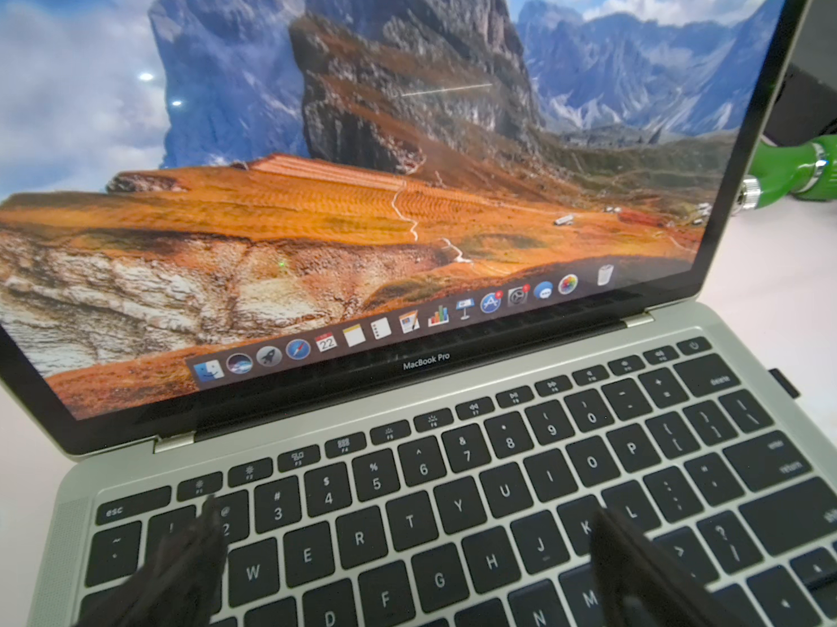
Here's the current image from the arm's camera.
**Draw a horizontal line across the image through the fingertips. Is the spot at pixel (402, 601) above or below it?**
The spot at pixel (402, 601) appears below the fingertips in the image.

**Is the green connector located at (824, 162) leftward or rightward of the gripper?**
Right, that's it.

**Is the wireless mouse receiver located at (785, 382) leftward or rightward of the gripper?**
Right, that's it.

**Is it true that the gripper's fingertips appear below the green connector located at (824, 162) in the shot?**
Yes.

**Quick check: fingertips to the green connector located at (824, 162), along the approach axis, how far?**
Still 19.5 cm.

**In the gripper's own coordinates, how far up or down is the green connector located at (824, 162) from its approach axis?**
Shift 6.1 cm up to line up.

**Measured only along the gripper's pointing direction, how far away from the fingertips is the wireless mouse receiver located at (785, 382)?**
Around 8.1 cm to go.

